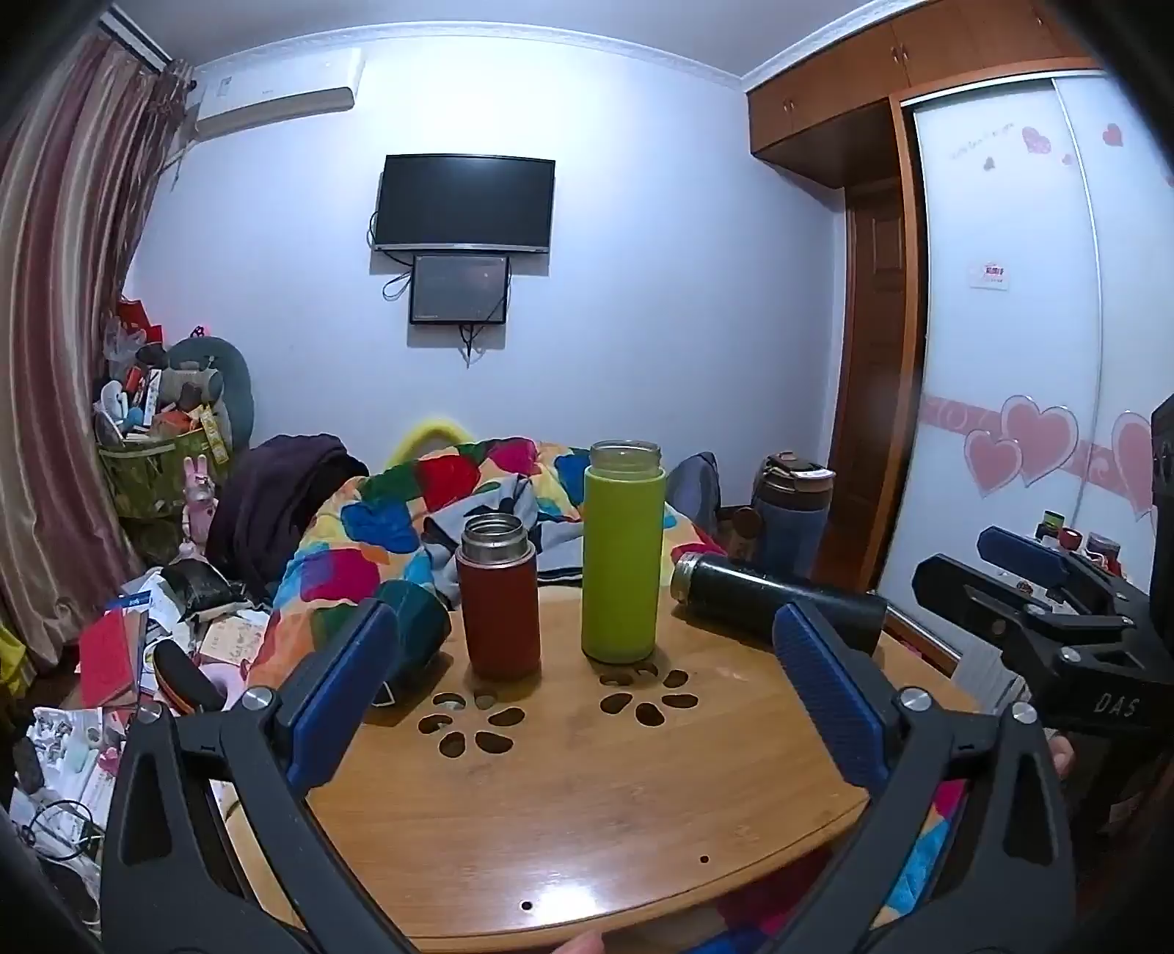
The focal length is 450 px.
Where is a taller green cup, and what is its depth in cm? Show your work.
Position in the image: (622, 562)
Opposite edges: (583, 550), (662, 555)
Span in the image = sqrt((662 - 583)**2 + (555 - 550)**2) = 79 px
Actual span ~ 6.2 cm
Distance = focal length * actual span / span in the image = 450 * 6.2 / 79 = 35.3 cm
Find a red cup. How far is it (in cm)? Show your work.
Position in the image: (500, 599)
Opposite edges: (461, 599), (537, 595)
Span in the image = sqrt((537 - 461)**2 + (599 - 595)**2) = 76 px
Actual span ~ 5.7 cm
Distance = focal length * actual span / span in the image = 450 * 5.7 / 76 = 33.8 cm
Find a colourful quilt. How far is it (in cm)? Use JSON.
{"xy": [412, 529], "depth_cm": 84.4}
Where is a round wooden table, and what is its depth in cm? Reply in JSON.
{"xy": [588, 793], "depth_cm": 22.9}
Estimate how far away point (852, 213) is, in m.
2.02
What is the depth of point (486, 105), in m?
1.50
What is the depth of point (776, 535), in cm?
40.9
